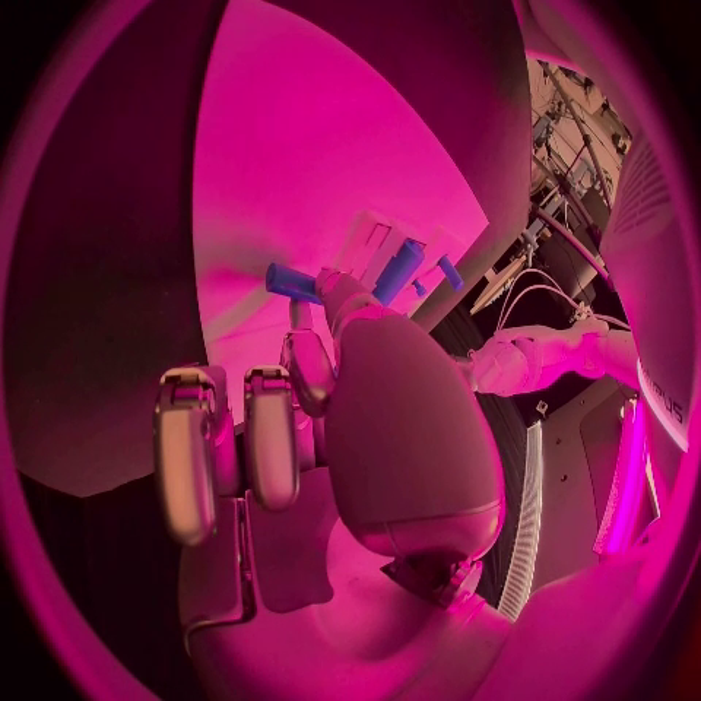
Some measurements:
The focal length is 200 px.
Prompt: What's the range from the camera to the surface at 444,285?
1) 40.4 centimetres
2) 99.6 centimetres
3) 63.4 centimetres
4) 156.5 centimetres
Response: 1

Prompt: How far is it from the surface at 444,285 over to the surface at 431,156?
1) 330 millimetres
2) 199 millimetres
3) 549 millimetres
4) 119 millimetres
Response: 1

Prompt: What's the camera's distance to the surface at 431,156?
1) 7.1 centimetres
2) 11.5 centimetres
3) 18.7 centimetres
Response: 2

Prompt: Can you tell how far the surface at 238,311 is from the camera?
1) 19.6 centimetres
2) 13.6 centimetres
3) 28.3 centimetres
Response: 2

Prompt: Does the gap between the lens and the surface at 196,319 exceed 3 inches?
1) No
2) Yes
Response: 2

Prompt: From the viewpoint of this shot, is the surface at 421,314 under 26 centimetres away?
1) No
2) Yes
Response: 1

